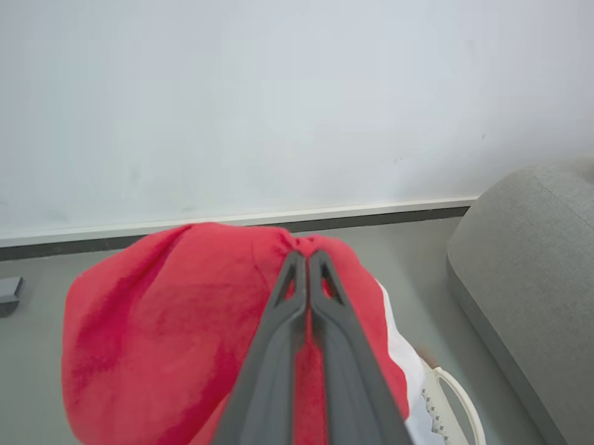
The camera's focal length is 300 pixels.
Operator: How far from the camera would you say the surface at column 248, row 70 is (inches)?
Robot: approx. 20.1 in
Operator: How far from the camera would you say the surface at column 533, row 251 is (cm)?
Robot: approx. 43.5 cm
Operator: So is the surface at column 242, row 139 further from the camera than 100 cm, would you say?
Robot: no
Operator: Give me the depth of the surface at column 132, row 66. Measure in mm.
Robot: approx. 470 mm
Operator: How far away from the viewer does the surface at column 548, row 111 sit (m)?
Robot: approx. 0.695 m
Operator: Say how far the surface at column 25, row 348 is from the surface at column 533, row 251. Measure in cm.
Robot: approx. 87.0 cm
